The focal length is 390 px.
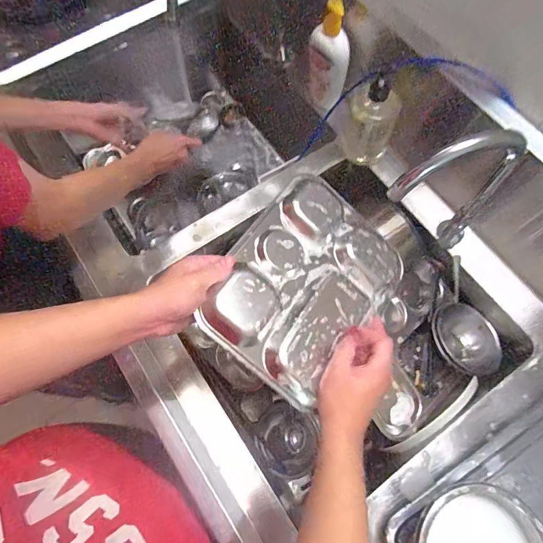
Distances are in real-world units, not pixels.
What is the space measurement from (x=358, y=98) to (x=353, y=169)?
133 millimetres

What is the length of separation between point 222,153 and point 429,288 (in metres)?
0.676

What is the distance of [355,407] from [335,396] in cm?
2.6

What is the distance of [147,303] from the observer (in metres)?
0.443

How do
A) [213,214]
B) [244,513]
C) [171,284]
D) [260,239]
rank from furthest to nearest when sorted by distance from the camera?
[213,214]
[244,513]
[260,239]
[171,284]

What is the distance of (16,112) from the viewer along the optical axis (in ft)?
2.179

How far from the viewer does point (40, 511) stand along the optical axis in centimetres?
27.7

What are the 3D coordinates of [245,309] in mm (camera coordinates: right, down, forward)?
(-32, 46, 472)

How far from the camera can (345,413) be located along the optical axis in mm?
437

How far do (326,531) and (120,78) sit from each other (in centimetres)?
95.5

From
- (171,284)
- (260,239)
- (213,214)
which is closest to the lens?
(171,284)

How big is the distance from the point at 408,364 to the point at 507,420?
17.1 centimetres

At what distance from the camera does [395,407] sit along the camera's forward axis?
685mm

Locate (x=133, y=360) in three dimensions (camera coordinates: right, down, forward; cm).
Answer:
(-23.6, 15.1, 66.8)

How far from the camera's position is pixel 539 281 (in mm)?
843

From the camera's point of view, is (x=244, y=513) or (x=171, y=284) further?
(x=244, y=513)

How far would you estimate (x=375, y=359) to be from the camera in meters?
0.474

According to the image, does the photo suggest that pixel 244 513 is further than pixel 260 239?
Yes

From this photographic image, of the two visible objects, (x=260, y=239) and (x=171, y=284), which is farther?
(x=260, y=239)

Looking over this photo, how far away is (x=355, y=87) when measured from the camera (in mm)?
724

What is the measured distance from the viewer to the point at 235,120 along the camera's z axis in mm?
1040

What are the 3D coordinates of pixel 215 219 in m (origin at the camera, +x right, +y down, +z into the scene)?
(-0.106, -0.099, 0.744)

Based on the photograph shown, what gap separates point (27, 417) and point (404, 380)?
2.020 feet
